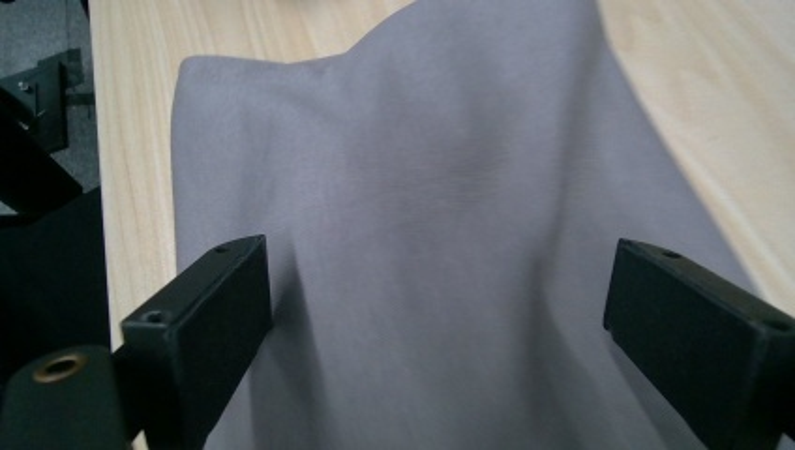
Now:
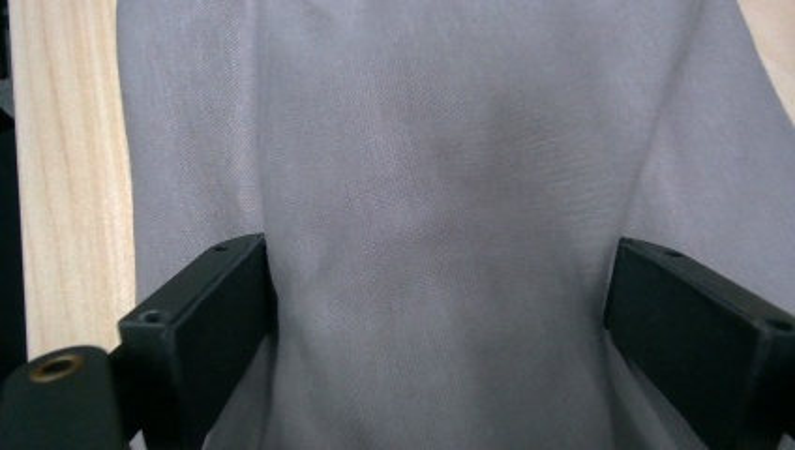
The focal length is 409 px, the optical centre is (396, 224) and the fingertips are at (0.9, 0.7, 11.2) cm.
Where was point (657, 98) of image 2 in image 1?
[558, 138]
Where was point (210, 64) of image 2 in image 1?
[231, 130]
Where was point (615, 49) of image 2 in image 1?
[517, 109]
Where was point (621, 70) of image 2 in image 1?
[523, 123]
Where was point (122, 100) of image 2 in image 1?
[171, 162]
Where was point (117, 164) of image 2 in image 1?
[168, 213]
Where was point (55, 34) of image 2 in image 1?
[127, 128]
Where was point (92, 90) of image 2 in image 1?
[152, 163]
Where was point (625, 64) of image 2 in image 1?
[526, 118]
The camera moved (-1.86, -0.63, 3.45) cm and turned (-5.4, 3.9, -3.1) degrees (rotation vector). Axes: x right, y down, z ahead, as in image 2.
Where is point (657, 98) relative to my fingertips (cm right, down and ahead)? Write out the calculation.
Same point in image 1: (558, 138)
Lens distortion: small
Corrected for the turn = (558, 138) rotated by (5.4, -3.9, 3.1) degrees = (535, 108)
Parallax in x = 535 - 657 = -122 px
Pixels from centre = 535 - 396 = 139 px
Depth = (focal length * move right - pixels from centre * move ahead) / parallax = (409 * (-1.86) - 139 * 3.45) / (-122) = (-760.74 - 479.55) / (-122) = -1240.29 / (-122) = 10.2 cm
Right of the camera = (x - centre x) * depth / focal length = (657 - 396) * 10.2 / 409 = 6.5 cm
Down from the camera = (y - centre y) * depth / focal length = (98 - 224) * 10.2 / 409 = -3.1 cm
From the fingertips = (right, down, depth) - fingertips = (6.5, -3.1, 10.2) - (0.9, 0.7, 11.2) = (5.6, -3.8, -1.0) cm
Is that point where the fingertips would close? no
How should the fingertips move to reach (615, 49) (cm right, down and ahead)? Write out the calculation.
Same point in image 1: (517, 109)
Lens distortion: small
Corrected for the turn = (517, 109) rotated by (5.4, -3.9, 3.1) degrees = (498, 75)
Parallax in x = 498 - 615 = -117 px
Pixels from centre = 498 - 396 = 102 px
Depth = (focal length * move right - pixels from centre * move ahead) / parallax = (409 * (-1.86) - 102 * 3.45) / (-117) = (-760.74 - 351.9) / (-117) = -1112.64 / (-117) = 9.5 cm
Right of the camera = (x - centre x) * depth / focal length = (615 - 396) * 9.5 / 409 = 5.1 cm
Down from the camera = (y - centre y) * depth / focal length = (49 - 224) * 9.5 / 409 = -4.1 cm
From the fingertips = (right, down, depth) - fingertips = (5.1, -4.1, 9.5) - (0.9, 0.7, 11.2) = (4.2, -4.8, -1.7) cm
Is that point where the fingertips would close? no
